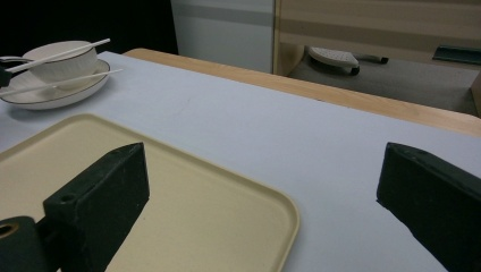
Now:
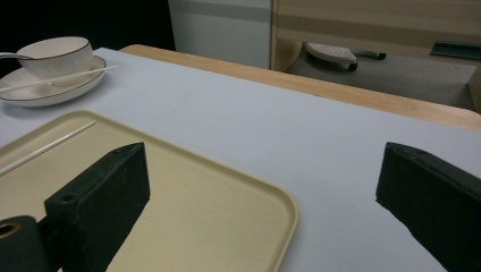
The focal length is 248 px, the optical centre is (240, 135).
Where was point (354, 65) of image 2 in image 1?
[356, 69]
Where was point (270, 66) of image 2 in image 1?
[272, 70]
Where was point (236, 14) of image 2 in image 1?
[239, 18]
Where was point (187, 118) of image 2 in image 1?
[190, 122]
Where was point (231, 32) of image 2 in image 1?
[234, 36]
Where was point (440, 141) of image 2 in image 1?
[442, 146]
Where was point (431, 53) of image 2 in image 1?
[434, 58]
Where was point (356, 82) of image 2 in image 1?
[358, 86]
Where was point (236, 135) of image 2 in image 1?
[238, 139]
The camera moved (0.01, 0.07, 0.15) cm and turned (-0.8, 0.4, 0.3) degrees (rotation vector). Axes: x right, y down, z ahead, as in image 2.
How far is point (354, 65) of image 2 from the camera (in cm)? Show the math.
In image 1: (356, 69)
Lens distortion: small
Without the rotation = (356, 69) rotated by (0.8, -0.4, -0.3) degrees = (354, 65)
Disparity in x = 354 − 354 = 0 px, too small to triangulate
Depth ≈ 168.6 cm
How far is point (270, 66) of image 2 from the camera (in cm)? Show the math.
In image 1: (272, 70)
Lens distortion: small
Without the rotation = (272, 70) rotated by (0.8, -0.4, -0.3) degrees = (270, 66)
Disparity in x = 270 − 270 = 0 px, too small to triangulate
Depth ≈ 151.3 cm
